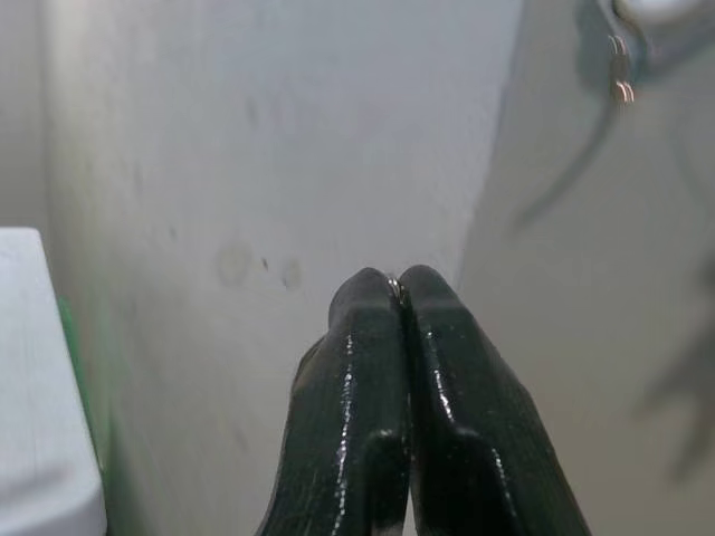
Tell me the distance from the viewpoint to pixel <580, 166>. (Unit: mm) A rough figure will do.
163 mm
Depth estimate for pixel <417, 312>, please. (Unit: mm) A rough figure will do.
74 mm
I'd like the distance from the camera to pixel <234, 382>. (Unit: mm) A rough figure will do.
429 mm
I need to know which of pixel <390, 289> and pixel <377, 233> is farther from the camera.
pixel <377, 233>
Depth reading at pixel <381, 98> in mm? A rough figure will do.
245 mm
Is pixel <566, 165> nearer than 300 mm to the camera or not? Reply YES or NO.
YES
